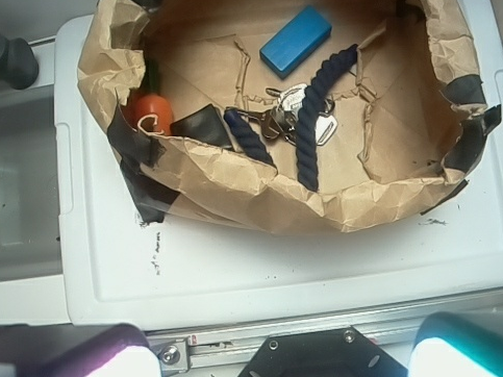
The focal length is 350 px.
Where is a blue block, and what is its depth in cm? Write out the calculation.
Position in the image: (295, 41)
Edges: (268, 67), (323, 15)
Apparent span = sqrt((323 - 268)**2 + (67 - 15)**2) = 76 px
Real span ~ 6.7 cm
Depth = focal length * real span / apparent span = 350 * 6.7 / 76 = 30.9 cm
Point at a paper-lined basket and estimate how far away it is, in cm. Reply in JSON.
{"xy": [374, 203], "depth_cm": 19.6}
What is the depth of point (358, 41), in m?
0.30
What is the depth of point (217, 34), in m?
0.30
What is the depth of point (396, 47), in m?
0.30
